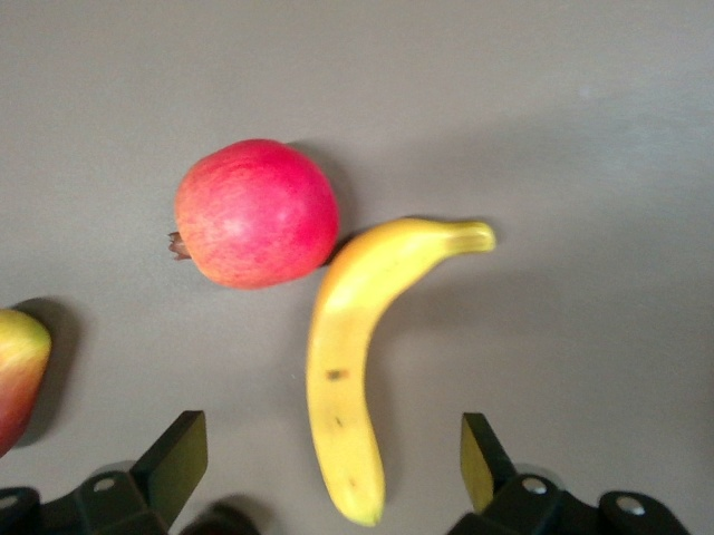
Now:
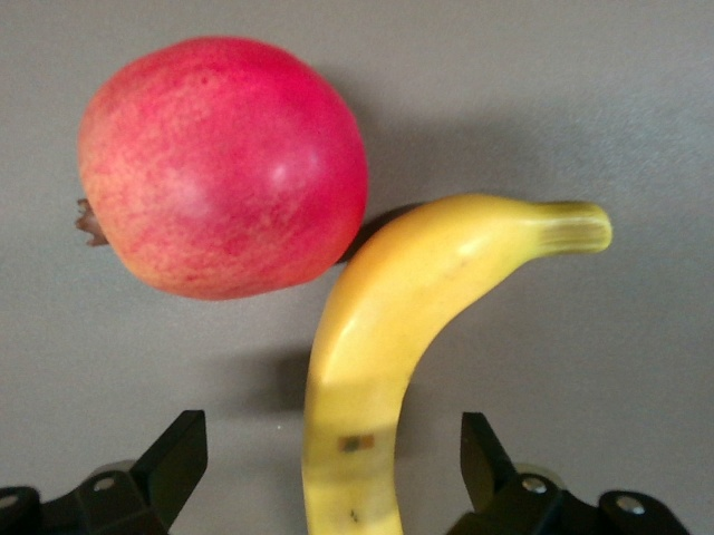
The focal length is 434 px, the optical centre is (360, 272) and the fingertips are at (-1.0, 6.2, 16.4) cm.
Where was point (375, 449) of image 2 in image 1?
[350, 379]
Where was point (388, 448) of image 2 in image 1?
[359, 378]
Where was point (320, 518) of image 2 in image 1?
[318, 425]
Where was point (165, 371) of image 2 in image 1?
[217, 339]
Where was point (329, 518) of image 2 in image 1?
[324, 424]
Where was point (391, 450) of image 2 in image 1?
[360, 379]
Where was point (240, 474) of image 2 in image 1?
[269, 410]
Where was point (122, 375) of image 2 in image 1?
[187, 341]
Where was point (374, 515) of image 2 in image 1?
[352, 422]
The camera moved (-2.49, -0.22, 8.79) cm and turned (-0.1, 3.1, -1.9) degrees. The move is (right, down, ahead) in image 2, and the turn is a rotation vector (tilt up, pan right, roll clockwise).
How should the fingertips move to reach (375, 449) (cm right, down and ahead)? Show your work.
Match in image 1: (350, 379)
Lens distortion: small
Corrected for the turn = (350, 379) rotated by (0.1, -3.1, 1.9) degrees = (323, 378)
Disparity in y = 378 - 449 = -71 px
Pixels from centre = 378 - 272 = 106 px
Depth = (focal length · move down - pixels from centre · move ahead) / disparity = (434 · (-0.22) - 106 · 8.79) / (-71) = (-95.48 - 931.74) / (-71) = -1027.22 / (-71) = 14.5 cm
Right of the camera = (x - centre x) · depth / focal length = (375 - 360) · 14.5 / 434 = 0.5 cm
Down from the camera = (y - centre y) · depth / focal length = (449 - 272) · 14.5 / 434 = 5.9 cm
From the fingertips = (right, down, depth) - fingertips = (0.5, 5.9, 14.5) - (-1.0, 6.2, 16.4) = (1.5, -0.3, -1.9) cm
Would the fingertips close on that exact spot? yes
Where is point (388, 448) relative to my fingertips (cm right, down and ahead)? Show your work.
Match in image 1: (359, 378)
Lens distortion: small
Corrected for the turn = (359, 378) rotated by (0.1, -3.1, 1.9) degrees = (332, 377)
Disparity in y = 377 - 448 = -71 px
Pixels from centre = 377 - 272 = 105 px
Depth = (focal length · move down - pixels from centre · move ahead) / disparity = (434 · (-0.22) - 105 · 8.79) / (-71) = (-95.48 - 922.95) / (-71) = -1018.43 / (-71) = 14.3 cm
Right of the camera = (x - centre x) · depth / focal length = (388 - 360) · 14.3 / 434 = 0.9 cm
Down from the camera = (y - centre y) · depth / focal length = (448 - 272) · 14.3 / 434 = 5.8 cm
From the fingertips = (right, down, depth) - fingertips = (0.9, 5.8, 14.3) - (-1.0, 6.2, 16.4) = (1.9, -0.4, -2.1) cm
Would the fingertips close on that exact spot? yes
